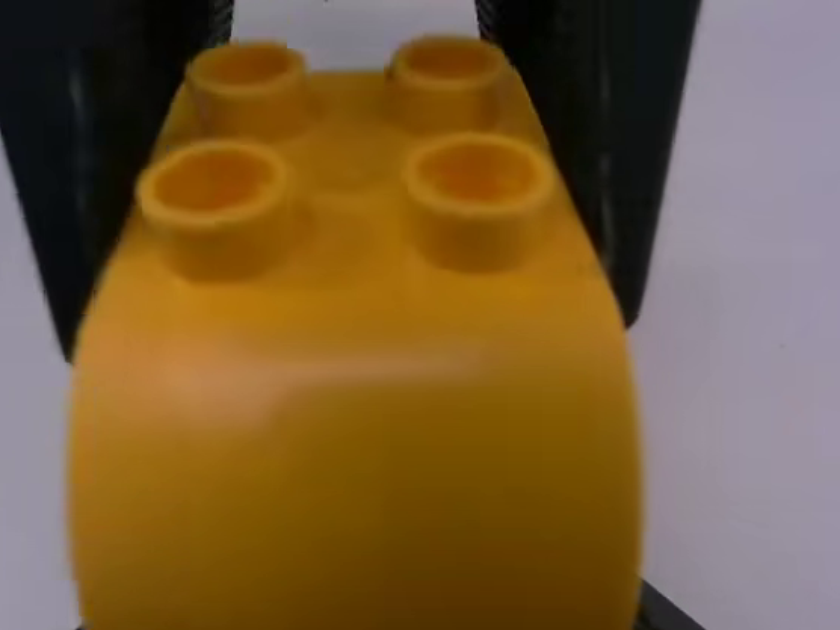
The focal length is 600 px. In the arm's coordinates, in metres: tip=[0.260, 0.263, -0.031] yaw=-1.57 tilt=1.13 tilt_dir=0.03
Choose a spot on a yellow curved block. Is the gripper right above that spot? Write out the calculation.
Yellow curved block: at (355, 512)
Spot straight below the gripper: (390, 586)
Gap right in the picture ≈ 0.002 m
Gap up in the picture ≈ -0.017 m (measured in the arm's xy plane; from this camera angle, the point appears above the landing spot)
Picture right, in the arm's axes = (cos(yaw), sin(yaw)) = (cos(-1.57), sin(-1.57)) = (0.001, -1.000)
Picture up, in the arm's axes = (-sin(yaw), cos(yaw)) = (1.000, 0.001)
Move = gap right × picture right + gap up × picture up = 0.002 × (0.001, -1.000) + (-0.017) × (1.000, 0.001) = (-0.017, -0.002) m
Goal = tip + move = (0.260, 0.263) + (-0.017, -0.002) = (0.243, 0.261) m
Length of the move = √((-0.017)² + (-0.002)²) = 0.017 m
Lined up (within 0.02 m)? 0.017 < 0.02, so yes
